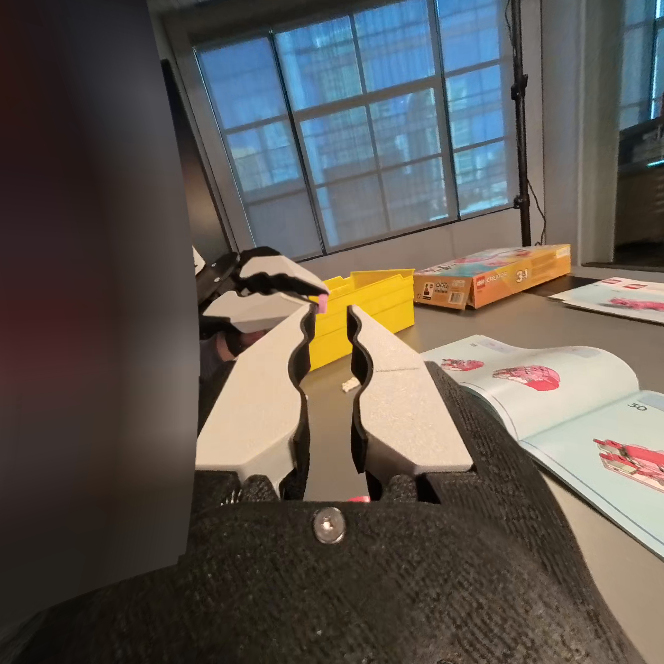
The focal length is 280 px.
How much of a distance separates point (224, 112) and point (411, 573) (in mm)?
3544

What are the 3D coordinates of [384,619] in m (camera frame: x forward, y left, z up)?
(0.040, -0.008, -0.041)

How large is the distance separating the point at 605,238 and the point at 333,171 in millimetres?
2849

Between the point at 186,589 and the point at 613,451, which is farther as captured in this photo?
the point at 613,451

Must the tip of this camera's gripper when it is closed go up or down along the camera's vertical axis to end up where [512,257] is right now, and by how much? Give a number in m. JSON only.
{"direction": "up", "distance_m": 0.135}

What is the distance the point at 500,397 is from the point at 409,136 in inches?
134.61

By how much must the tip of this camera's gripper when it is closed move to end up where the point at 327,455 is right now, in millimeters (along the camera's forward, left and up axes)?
(103, 4, -127)

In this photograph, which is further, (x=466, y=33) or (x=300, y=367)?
(x=466, y=33)

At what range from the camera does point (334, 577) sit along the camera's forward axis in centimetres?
4.4

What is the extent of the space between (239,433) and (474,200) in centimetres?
374.2

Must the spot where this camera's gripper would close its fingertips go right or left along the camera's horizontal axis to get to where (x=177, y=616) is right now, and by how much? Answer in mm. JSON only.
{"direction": "left", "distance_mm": 22}

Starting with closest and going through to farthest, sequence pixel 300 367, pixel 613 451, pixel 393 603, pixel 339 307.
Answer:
pixel 393 603
pixel 300 367
pixel 613 451
pixel 339 307

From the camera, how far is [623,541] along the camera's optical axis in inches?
5.68

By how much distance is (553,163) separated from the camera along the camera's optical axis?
2820mm

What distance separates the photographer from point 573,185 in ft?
8.87

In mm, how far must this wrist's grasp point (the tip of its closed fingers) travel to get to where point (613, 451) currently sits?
214

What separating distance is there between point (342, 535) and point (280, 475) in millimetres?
27

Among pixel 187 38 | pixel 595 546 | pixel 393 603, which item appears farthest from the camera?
pixel 187 38

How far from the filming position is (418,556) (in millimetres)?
46

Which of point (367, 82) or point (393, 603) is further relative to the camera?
point (367, 82)

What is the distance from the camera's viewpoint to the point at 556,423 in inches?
8.71

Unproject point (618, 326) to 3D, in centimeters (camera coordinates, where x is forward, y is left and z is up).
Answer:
(34.0, -34.9, 0.7)

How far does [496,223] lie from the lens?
10.109ft

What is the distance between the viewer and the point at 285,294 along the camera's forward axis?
17.1 cm

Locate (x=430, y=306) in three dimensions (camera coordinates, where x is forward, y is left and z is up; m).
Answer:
(0.604, -0.213, 0.054)

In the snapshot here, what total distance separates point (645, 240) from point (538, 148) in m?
1.37

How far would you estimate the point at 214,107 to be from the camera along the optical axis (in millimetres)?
2644
